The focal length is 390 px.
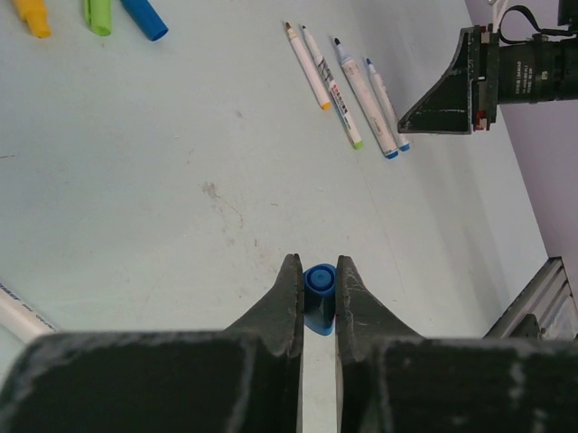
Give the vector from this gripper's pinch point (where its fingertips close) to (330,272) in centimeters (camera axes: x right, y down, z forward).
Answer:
(0.0, 0.0, -2.5)

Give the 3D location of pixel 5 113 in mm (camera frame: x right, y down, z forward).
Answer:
(-151, -56, 224)

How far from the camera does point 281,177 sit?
329 mm

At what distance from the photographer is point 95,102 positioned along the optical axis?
0.253 m

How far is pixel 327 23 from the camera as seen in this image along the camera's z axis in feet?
1.338

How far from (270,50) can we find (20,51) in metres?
0.187

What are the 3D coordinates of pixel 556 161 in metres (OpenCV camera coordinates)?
(0.486, -0.099, 0.654)

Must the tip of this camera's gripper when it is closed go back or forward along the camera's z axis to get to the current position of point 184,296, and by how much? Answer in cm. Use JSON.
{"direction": "forward", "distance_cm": 11.2}

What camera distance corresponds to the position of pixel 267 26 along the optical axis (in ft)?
1.164

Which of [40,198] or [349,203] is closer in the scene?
[40,198]

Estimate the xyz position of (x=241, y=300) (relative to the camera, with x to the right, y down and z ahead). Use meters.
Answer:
(-0.033, 0.061, 0.284)

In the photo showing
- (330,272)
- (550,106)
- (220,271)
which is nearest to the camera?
(330,272)

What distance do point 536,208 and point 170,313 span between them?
28.05 inches

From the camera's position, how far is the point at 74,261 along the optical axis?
0.228 metres

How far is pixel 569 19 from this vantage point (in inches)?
12.56

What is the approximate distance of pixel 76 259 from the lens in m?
0.229

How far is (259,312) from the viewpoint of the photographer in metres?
0.092

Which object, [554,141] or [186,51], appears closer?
[186,51]

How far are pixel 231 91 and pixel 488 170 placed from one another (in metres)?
0.447

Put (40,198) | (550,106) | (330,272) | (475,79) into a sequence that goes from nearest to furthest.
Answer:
(330,272) → (40,198) → (475,79) → (550,106)

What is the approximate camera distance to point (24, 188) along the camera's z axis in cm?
22.2

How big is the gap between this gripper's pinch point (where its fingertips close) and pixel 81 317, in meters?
0.152

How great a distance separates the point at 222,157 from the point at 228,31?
0.367 feet

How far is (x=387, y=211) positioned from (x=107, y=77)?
27.9cm

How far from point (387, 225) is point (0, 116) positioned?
1.051 feet

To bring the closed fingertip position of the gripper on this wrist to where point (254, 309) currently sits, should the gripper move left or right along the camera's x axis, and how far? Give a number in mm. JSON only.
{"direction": "left", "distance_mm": 21}
